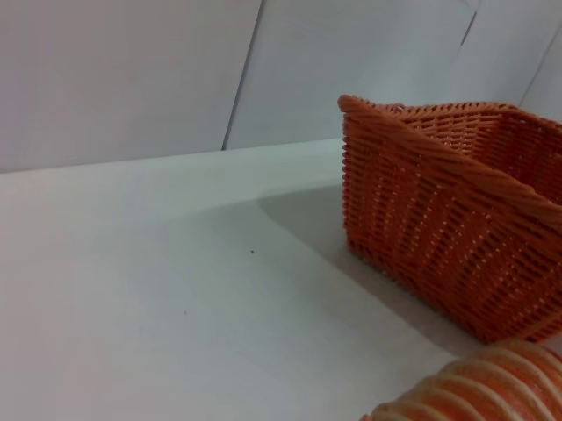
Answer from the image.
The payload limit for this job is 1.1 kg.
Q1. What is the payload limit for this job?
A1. The payload limit is 1.1 kg.

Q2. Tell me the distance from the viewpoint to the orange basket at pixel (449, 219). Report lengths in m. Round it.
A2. 0.33 m

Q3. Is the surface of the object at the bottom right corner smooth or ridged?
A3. Ridged

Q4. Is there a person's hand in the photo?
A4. No

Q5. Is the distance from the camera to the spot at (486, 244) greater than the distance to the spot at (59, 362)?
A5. Yes

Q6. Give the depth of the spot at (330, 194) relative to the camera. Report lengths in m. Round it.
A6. 0.51 m

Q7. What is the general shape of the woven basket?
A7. Rectangular with an open top

